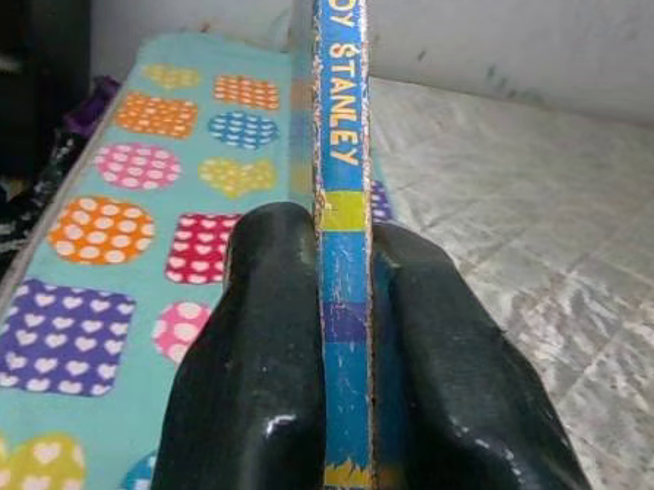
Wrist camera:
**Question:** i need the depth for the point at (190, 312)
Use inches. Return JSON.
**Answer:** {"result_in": 24.6}

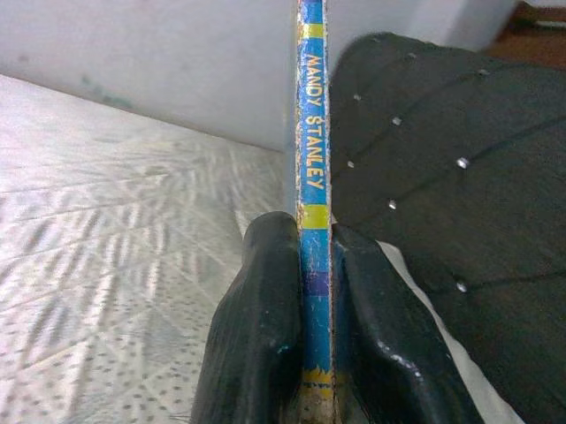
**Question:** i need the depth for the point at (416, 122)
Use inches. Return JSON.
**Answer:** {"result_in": 33.4}

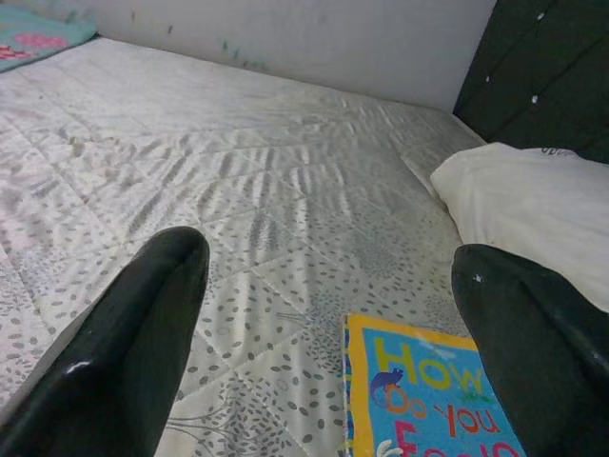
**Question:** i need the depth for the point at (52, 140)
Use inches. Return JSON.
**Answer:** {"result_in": 23.4}

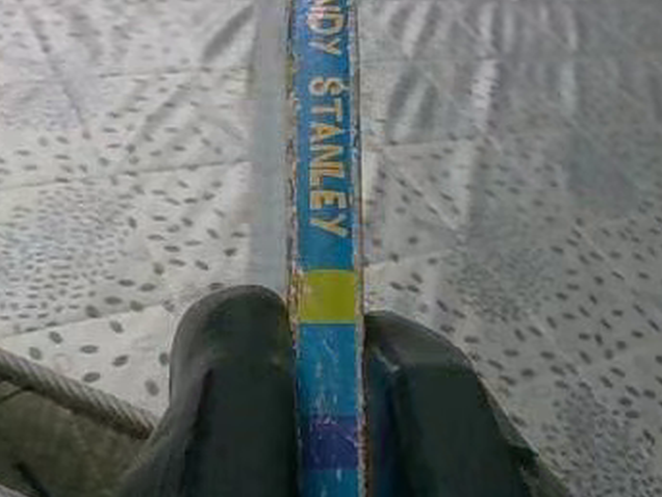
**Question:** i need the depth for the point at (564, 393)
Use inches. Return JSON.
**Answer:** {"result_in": 16.7}

